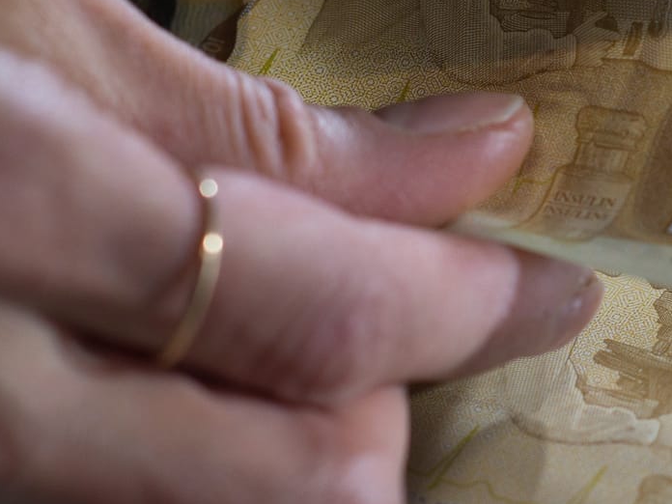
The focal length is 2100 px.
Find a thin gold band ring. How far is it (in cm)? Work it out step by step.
Pixel: (199, 285)
Endpoints: (174, 368), (216, 182)
Apparent size = √((216 − 174)² + (368 − 182)²) = 191 px
Physical size ≈ 1.9 cm
Depth = focal length × physical size ÷ apparent size = 2100 × 1.9 ÷ 191 = 20.9 cm
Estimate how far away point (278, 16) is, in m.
0.291
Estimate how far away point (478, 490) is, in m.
0.250
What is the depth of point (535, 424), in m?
0.257
